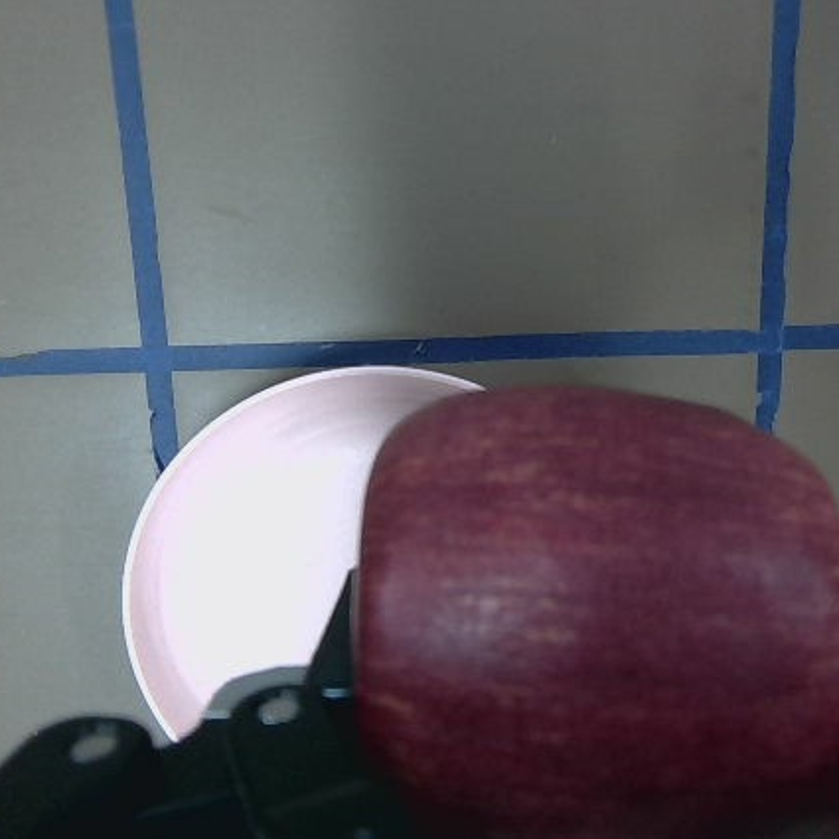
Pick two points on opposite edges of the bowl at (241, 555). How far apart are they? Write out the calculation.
Real span ≈ 15.8 cm
Edge pixels: (148, 704), (359, 368)
Apparent span = √((359 − 148)² + (704 − 368)²) = 397 px
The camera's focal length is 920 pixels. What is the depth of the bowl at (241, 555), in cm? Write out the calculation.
Distance from the camera = focal length × real span / apparent span = 920 × 15.8 / 397 = 36.6 cm
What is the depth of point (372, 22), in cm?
33.8
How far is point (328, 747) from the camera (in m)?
0.101
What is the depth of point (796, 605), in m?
0.120
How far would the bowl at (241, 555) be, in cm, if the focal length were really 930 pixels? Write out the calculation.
Distance from the camera = focal length × real span / apparent span = 930 × 15.8 / 397 = 37.0 cm
